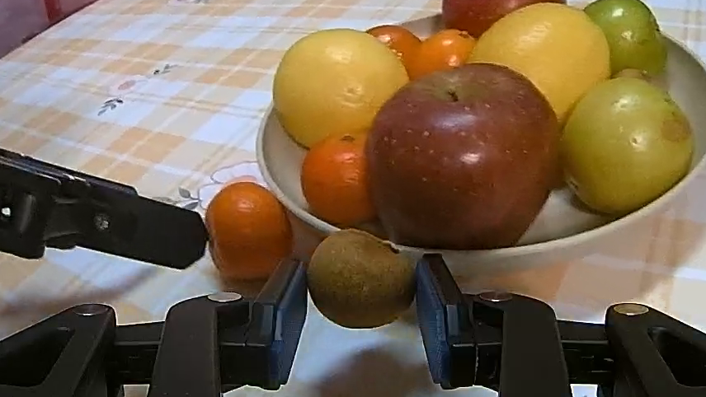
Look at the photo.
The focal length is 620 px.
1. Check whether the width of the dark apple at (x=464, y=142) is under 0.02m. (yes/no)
no
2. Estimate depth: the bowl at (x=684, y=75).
The camera is 24.3cm from the bowl at (x=684, y=75).
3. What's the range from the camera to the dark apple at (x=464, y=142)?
The dark apple at (x=464, y=142) sits about 17.1cm away.
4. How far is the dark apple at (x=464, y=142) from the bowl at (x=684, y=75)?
Close to 13.6cm.
